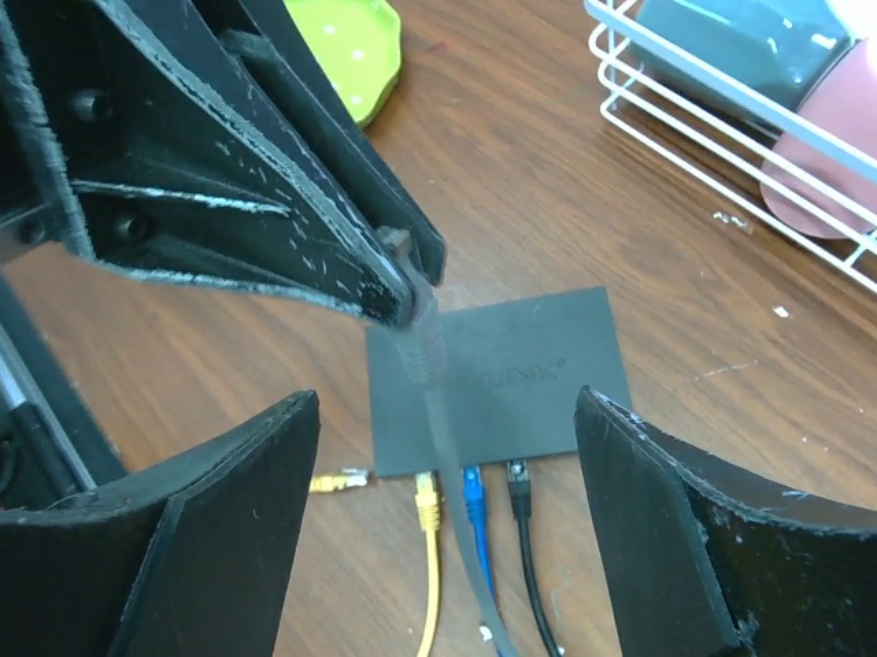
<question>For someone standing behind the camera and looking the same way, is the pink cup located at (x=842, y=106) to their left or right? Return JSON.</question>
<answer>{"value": "right"}</answer>
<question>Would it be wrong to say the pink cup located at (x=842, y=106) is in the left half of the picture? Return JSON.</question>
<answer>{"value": "yes"}</answer>
